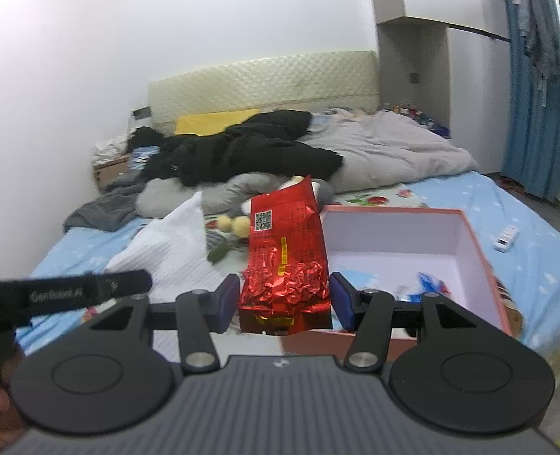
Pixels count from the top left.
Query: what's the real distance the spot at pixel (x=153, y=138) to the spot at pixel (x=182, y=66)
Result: Approx. 63 centimeters
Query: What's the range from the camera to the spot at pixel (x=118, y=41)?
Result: Approx. 164 centimeters
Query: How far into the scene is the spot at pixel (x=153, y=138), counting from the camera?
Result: Approx. 186 centimeters
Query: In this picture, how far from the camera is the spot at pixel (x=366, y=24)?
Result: Approx. 172 centimeters
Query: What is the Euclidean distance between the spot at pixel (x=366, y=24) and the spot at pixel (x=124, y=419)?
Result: Approx. 247 centimeters
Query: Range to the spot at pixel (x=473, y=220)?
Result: Approx. 64 centimeters
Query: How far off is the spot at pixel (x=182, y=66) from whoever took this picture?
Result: Approx. 184 centimeters
